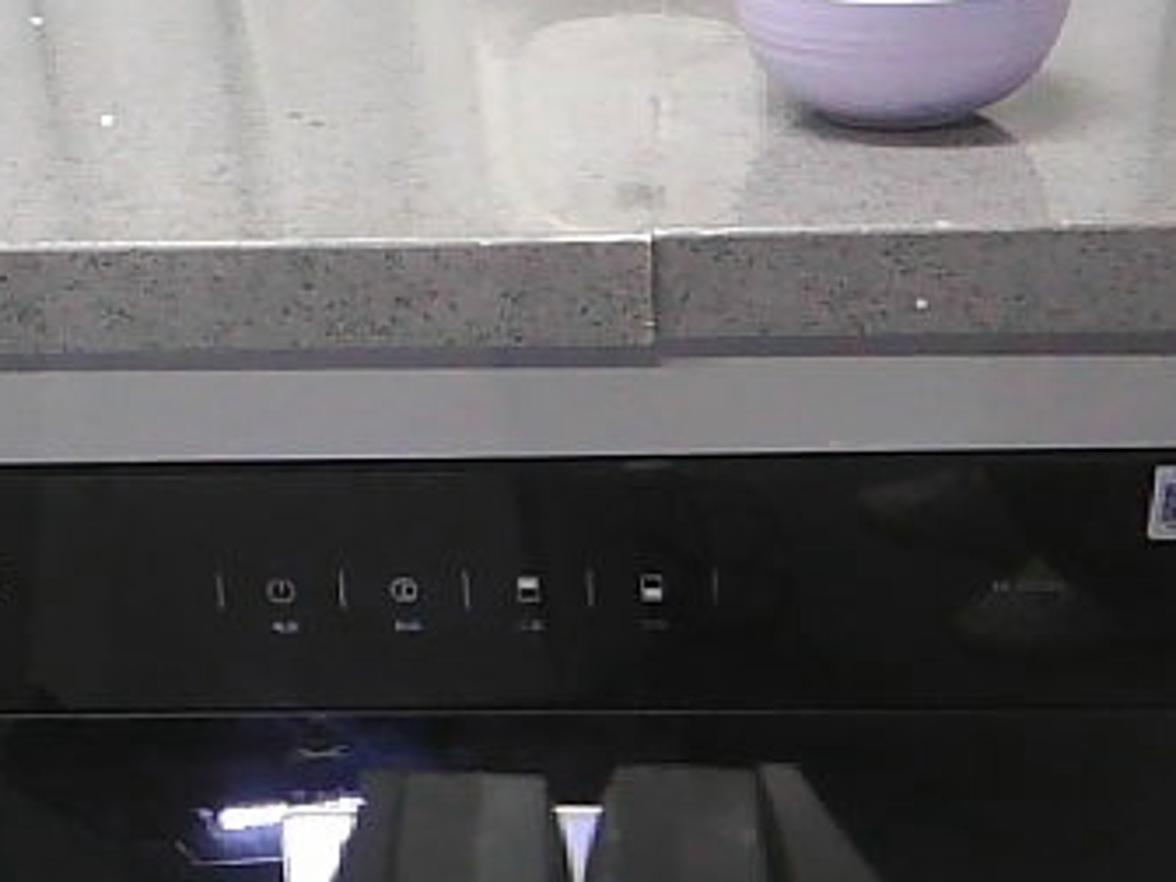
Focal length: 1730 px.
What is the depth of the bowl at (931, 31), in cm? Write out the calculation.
Actual size ≈ 11.7 cm
Endpoints: (747, 31), (1058, 31)
Size in pixels = 1058 − 747 = 311 px
Depth = focal length × actual size / size in pixels = 1730 × 11.7 / 311 = 65.1 cm
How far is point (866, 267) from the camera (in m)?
0.58
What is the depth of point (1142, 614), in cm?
65.0
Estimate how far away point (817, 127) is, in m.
0.69
